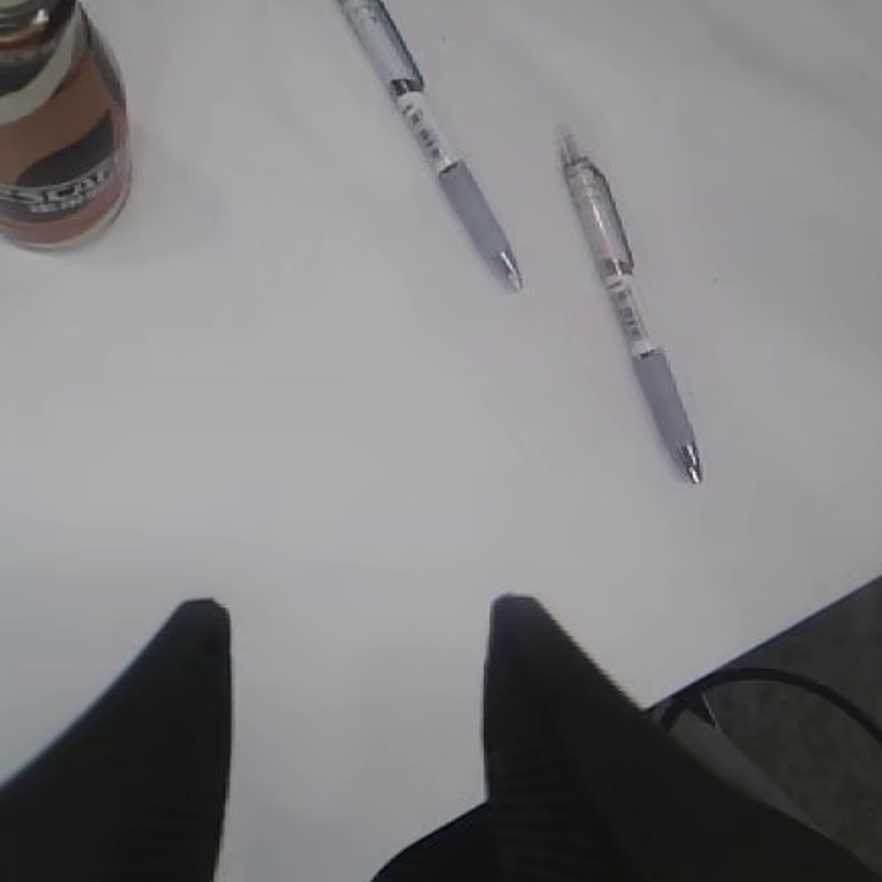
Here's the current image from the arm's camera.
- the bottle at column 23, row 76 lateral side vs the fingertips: Left
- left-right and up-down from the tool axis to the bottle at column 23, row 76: 3.4 in to the left and 2.3 in up
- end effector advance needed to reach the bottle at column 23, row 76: 6.7 in
